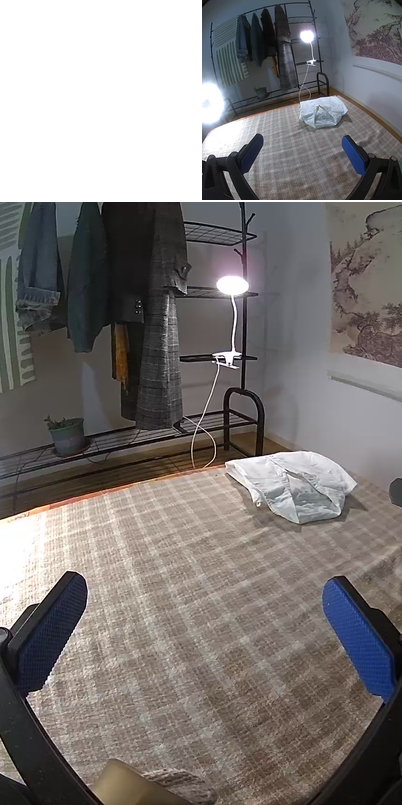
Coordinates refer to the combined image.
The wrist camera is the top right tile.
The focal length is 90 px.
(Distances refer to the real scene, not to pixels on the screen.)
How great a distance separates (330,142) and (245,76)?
1249 mm

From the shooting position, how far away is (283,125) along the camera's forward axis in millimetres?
503

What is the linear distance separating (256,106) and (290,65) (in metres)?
0.997

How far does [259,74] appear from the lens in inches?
59.79

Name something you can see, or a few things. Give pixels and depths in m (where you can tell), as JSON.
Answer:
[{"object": "long coat", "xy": [285, 61], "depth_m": 0.927}, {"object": "black garment rack", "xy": [293, 52]}]

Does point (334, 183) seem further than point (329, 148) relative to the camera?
No

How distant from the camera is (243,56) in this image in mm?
794

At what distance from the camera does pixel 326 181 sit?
0.680 ft

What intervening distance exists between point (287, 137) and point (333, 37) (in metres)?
1.694

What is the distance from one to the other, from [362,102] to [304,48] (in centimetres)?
129.9

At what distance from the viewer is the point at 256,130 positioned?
47.9cm

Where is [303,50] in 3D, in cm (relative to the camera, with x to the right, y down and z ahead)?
(2.5, -88.4, 153.1)

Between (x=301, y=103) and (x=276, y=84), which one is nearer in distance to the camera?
(x=301, y=103)

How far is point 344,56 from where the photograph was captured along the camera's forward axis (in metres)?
1.268

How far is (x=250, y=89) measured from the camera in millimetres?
1543

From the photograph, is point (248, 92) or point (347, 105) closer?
point (347, 105)

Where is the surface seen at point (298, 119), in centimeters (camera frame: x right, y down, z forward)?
(-1.9, 11.0, 53.6)

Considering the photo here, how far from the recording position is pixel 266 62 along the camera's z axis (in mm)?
1492
